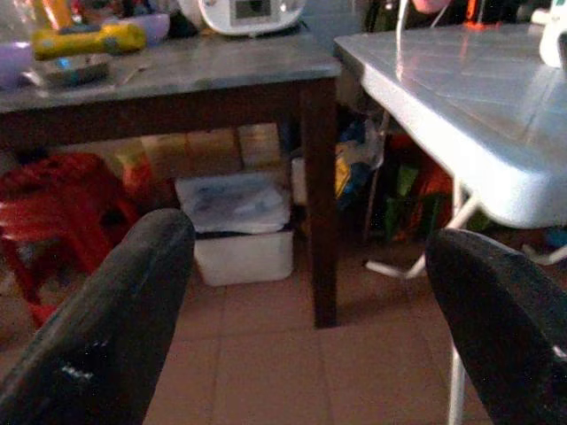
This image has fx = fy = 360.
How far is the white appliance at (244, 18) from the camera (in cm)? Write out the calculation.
True span ≈ 23.9 cm
Opposite edges: (204, 18), (298, 18)
Span in the image = 298 - 204 = 94 px
Distance from the camera = focal length * true span / span in the image = 360 * 23.9 / 94 = 91.5 cm
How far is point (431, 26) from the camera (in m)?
0.872
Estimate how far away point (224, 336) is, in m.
1.038
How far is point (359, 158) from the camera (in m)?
0.981
